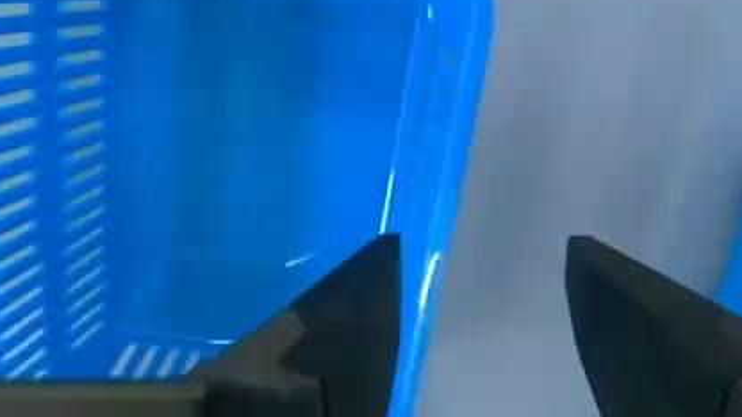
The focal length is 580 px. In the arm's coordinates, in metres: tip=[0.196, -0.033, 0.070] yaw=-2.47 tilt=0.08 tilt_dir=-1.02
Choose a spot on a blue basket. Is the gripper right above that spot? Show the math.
Blue basket: at (181, 136)
Where the gripper would land: (464, 157)
Offset right in the picture ≈ -0.087 m
Offset up in the picture ≈ 0.008 m
Picture right, in the arm's axes = (cos(yaw), sin(yaw)) = (cos(-2.47), sin(-2.47)) = (-0.783, -0.622)
Picture up, in the arm's axes = (-sin(yaw), cos(yaw)) = (0.622, -0.783)
Move = offset right · picture right + offset up · picture up = -0.087 · (-0.783, -0.622) + 0.008 · (0.622, -0.783) = (0.073, 0.048) m
Goal = tip + move = (0.196, -0.033) + (0.073, 0.048) = (0.269, 0.015) m
Length of the move = √(0.073² + 0.048²) = 0.087 m
Lined up (within 0.02 m)? 0.087 ≥ 0.02, so no
